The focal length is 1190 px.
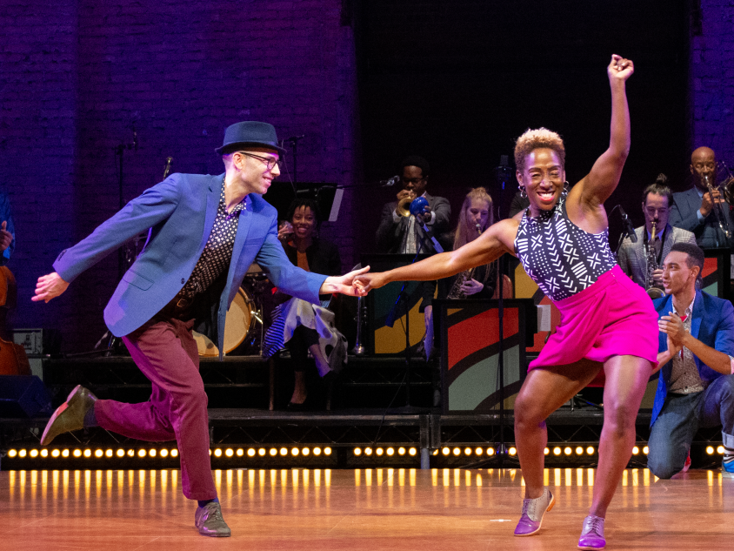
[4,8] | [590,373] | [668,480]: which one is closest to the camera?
[590,373]

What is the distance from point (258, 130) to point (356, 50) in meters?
5.52

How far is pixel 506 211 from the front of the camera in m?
9.20

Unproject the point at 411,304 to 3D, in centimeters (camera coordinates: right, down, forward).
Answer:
(31, 20, 816)

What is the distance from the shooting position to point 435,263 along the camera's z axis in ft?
16.6

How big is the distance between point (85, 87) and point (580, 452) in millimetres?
5699

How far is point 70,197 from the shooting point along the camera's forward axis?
10.4 meters

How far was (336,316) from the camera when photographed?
833cm

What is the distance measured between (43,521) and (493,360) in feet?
9.97

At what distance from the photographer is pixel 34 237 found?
1035 cm

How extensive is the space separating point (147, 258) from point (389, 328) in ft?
11.7

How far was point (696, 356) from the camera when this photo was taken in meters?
6.90

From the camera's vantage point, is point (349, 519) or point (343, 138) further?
point (343, 138)

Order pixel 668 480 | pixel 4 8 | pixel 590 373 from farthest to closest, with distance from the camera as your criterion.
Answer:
1. pixel 4 8
2. pixel 668 480
3. pixel 590 373

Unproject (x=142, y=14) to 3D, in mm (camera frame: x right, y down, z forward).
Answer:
(-2000, -2323, 10603)

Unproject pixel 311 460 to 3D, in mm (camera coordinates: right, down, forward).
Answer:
(-356, 1198, 7749)

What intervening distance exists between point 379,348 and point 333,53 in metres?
3.19

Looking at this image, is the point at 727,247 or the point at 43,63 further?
the point at 43,63

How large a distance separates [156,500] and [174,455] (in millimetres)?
1314

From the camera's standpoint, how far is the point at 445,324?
7.53 m

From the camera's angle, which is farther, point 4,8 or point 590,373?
point 4,8

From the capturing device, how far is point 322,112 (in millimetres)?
10406

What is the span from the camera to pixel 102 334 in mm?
10368
